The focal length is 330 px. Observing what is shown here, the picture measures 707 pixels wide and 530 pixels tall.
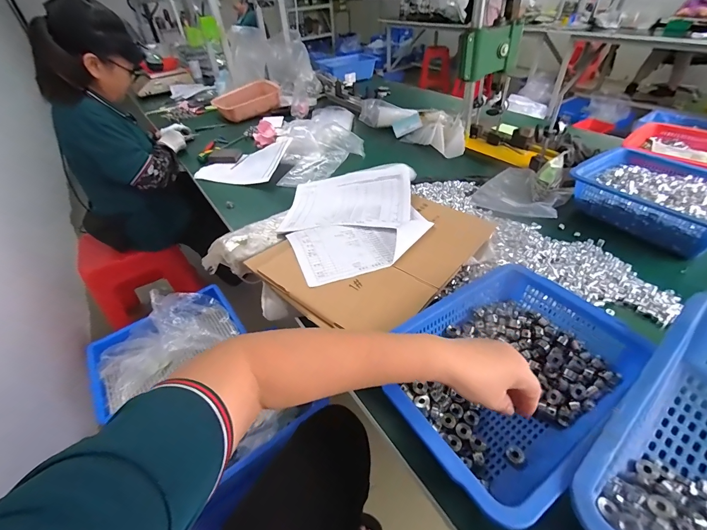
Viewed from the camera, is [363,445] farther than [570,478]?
Yes

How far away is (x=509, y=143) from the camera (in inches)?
40.76

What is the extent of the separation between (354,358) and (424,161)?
957 millimetres

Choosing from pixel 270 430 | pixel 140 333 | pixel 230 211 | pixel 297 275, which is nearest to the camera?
pixel 297 275

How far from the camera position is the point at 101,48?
0.883 m

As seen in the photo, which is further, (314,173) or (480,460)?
(314,173)

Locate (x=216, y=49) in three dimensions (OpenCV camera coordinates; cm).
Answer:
(-79.1, -124.1, 187.4)

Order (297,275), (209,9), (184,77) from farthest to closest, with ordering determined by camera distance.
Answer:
(184,77), (209,9), (297,275)

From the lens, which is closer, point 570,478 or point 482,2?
point 570,478

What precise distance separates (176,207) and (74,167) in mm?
300

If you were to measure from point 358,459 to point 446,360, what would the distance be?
383 millimetres

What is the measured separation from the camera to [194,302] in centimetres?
104.4

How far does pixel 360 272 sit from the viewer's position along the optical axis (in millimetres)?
570

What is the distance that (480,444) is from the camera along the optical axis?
40.3 cm

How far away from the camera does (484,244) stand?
25.70 inches

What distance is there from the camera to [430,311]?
464 millimetres

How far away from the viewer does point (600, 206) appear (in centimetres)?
73.1

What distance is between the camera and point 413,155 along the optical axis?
116.2 cm

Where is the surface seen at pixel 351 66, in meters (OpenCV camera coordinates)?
(-0.009, -1.014, 1.666)

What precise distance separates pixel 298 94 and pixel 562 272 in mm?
1194

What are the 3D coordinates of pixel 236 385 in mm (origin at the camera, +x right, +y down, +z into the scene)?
(-103, 107, 287)

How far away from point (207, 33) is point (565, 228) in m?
1.542

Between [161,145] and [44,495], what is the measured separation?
1.177 metres
